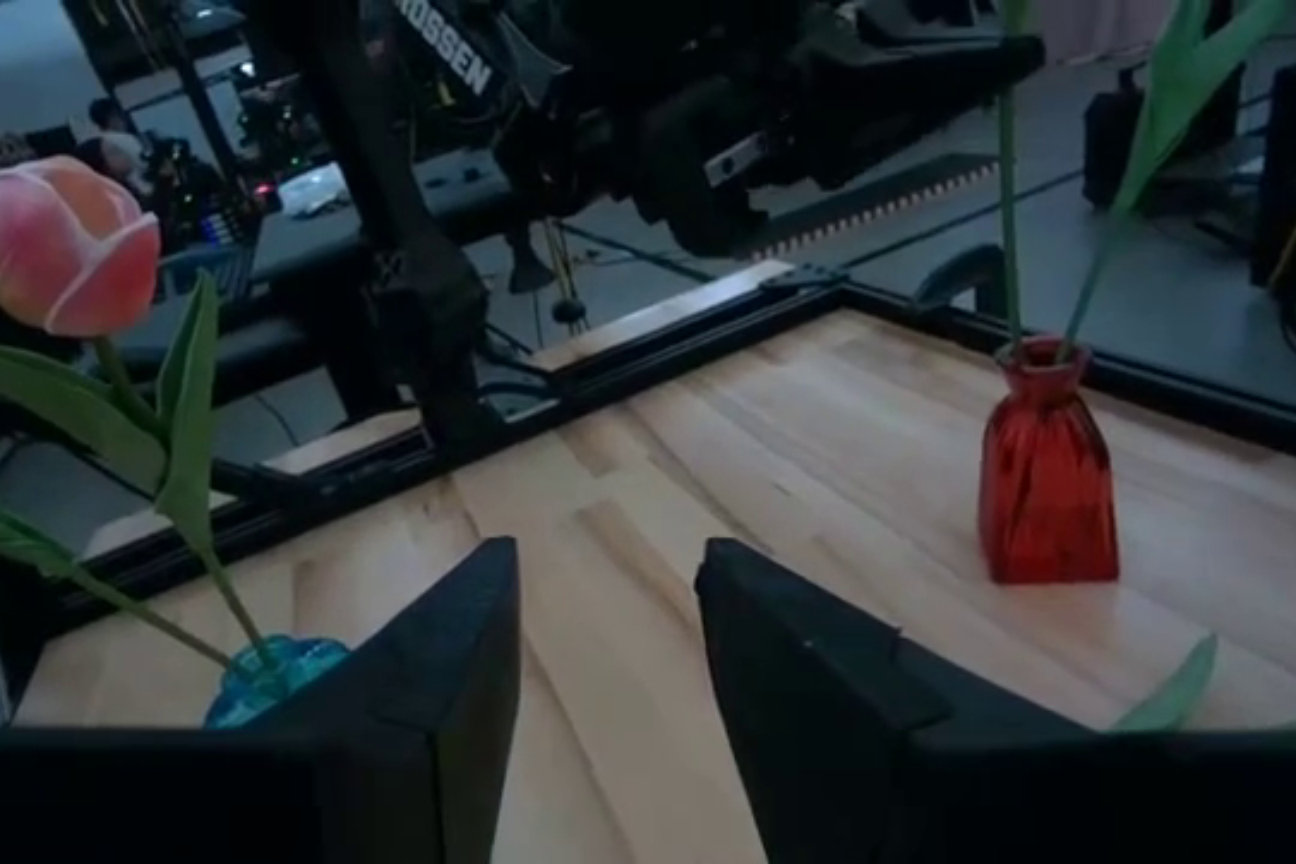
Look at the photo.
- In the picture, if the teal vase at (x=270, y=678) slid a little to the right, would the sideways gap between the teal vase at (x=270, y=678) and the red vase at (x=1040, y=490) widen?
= no
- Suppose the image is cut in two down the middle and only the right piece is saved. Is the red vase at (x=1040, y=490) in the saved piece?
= yes
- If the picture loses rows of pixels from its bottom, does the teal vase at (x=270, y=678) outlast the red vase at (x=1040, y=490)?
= no
